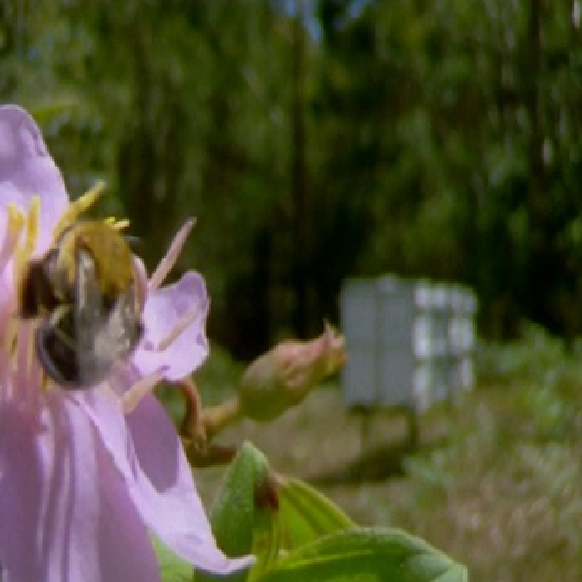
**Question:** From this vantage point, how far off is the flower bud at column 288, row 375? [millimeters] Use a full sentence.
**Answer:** The camera sees the flower bud at column 288, row 375 at a depth of 265 mm.

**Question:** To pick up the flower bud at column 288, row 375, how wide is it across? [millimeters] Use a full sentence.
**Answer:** The real width of the flower bud at column 288, row 375 is roughly 8 mm.

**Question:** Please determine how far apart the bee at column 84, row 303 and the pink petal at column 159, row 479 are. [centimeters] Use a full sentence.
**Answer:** The distance of the bee at column 84, row 303 from the pink petal at column 159, row 479 is about 2.2 cm.

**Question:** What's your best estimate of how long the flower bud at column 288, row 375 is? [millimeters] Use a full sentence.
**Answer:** The longest visible dimension of the flower bud at column 288, row 375 is 16 mm.

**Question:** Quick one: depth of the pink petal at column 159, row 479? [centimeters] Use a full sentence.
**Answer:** From the lens, the pink petal at column 159, row 479 is about 21.0 cm away.

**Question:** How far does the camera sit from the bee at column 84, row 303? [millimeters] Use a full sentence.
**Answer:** The camera is separated from the bee at column 84, row 303 by 200 mm.

